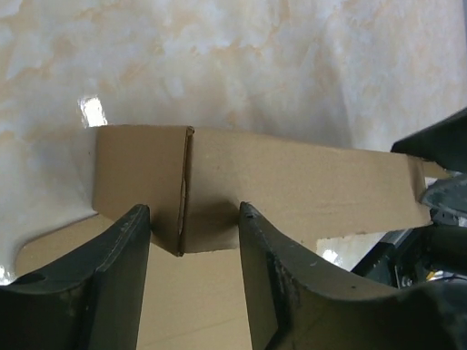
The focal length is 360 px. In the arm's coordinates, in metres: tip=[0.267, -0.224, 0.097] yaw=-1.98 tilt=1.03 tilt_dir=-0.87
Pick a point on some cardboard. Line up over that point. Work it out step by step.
Cardboard: at (193, 175)
Going straight down, the gripper lands at: (193, 213)
Gap right in the image ≈ -0.008 m
Gap up in the image ≈ 0.016 m
Image right, in the arm's axes = (cos(yaw), sin(yaw)) = (cos(-1.98), sin(-1.98)) = (-0.398, -0.917)
Image up, in the arm's axes = (-sin(yaw), cos(yaw)) = (0.917, -0.398)
Move = gap right · image right + gap up · image up = -0.008 · (-0.398, -0.917) + 0.016 · (0.917, -0.398) = (0.018, 0.001) m
Goal = tip + move = (0.267, -0.224) + (0.018, 0.001) = (0.285, -0.223) m
Distance to move = √(0.018² + 0.001²) = 0.018 m
Already lined up (within 0.02 m)? 0.018 < 0.02, so yes
